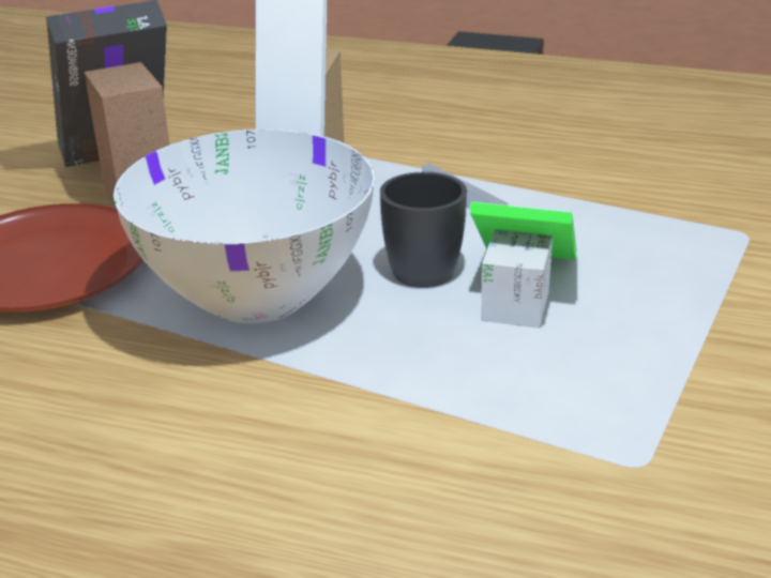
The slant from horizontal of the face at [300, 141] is 85 deg.
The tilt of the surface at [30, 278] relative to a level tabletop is 0 deg.
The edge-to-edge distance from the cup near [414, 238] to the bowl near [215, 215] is 1.2 cm.
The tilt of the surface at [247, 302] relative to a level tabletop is 56 deg.
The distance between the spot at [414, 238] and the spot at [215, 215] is 17.8 cm.
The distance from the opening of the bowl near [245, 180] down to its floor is 9.5 cm.
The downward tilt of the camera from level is 32 deg.
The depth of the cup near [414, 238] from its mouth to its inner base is 7.3 cm.
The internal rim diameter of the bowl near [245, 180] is 19.3 cm.
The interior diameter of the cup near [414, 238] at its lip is 6.2 cm.
